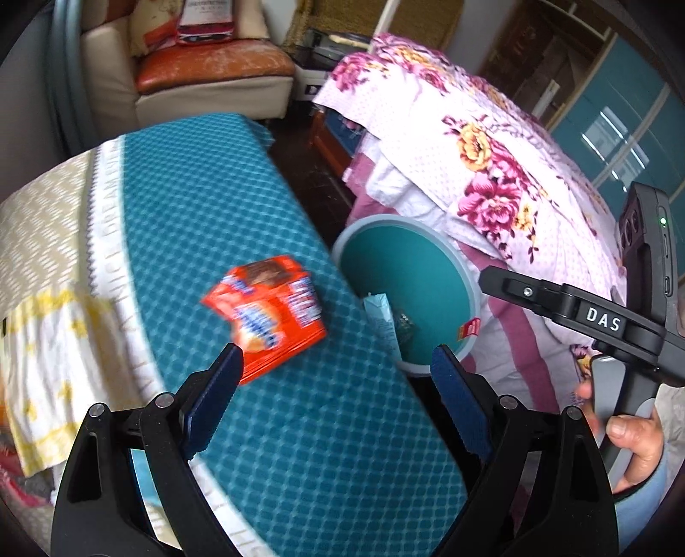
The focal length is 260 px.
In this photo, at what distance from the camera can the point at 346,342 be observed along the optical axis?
21.2 cm

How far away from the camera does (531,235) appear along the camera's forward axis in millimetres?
325

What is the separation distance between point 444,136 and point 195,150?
1.362 ft

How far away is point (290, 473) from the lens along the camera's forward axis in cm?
15.0

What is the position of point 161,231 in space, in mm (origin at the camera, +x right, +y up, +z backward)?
(-166, 45, -210)

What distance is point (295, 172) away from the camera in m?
1.062

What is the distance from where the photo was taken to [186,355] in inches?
6.68

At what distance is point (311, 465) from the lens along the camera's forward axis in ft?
0.514

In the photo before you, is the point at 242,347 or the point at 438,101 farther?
the point at 438,101

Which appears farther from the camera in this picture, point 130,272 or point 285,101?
point 285,101

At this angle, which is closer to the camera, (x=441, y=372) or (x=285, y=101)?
(x=441, y=372)

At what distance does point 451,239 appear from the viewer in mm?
442

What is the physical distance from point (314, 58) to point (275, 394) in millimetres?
1786

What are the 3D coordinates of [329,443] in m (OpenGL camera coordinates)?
(-0.004, -0.122, -0.169)

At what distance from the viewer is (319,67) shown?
43.49 inches

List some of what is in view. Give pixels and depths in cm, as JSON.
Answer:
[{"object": "teal checked cloth", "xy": [214, 193], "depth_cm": 24.9}]

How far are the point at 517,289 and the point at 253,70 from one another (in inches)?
41.95

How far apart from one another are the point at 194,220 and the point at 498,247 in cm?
42.0
